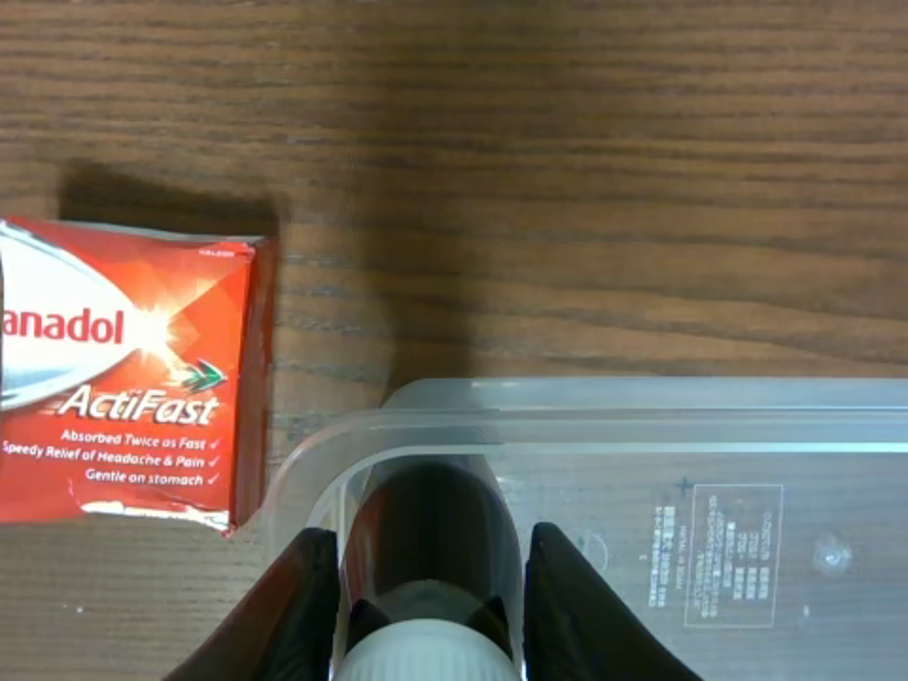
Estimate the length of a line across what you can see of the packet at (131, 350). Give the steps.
Actual span: about 7.5 cm
Endpoints: (125, 513), (137, 229)
Span in the image = sqrt((137 - 125)^2 + (513 - 229)^2) = 284 px
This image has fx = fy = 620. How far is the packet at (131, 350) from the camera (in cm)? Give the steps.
Distance from the camera = focal length * actual span / span in the image = 620 * 7.5 / 284 = 16.4 cm
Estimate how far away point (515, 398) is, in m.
0.196
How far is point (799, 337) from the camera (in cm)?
19.4
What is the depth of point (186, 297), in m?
0.160
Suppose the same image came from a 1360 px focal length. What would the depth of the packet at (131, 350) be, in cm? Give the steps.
Distance from the camera = focal length * actual span / span in the image = 1360 * 7.5 / 284 = 35.9 cm
